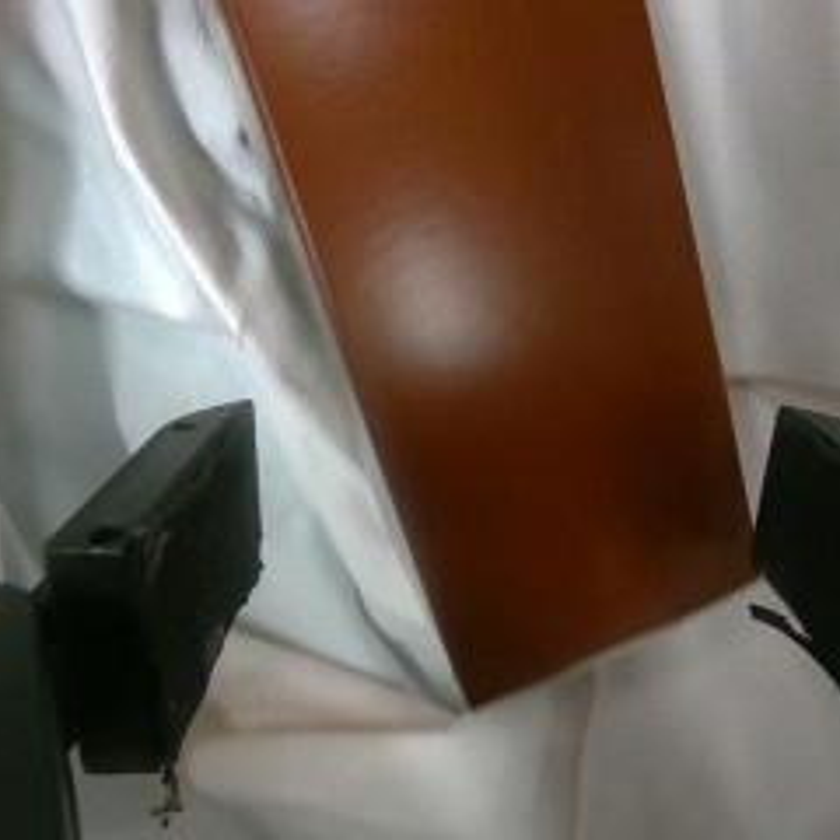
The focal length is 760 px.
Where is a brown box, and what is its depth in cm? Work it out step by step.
Location: (498, 330)
Opposite edges: (346, 355), (690, 238)
Span in the image = √((690 − 346)² + (355 − 238)²) = 363 px
Real span ≈ 4.6 cm
Depth = focal length × real span ÷ span in the image = 760 × 4.6 ÷ 363 = 9.6 cm
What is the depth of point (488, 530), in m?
0.10
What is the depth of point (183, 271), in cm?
14.7
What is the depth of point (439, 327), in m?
0.09
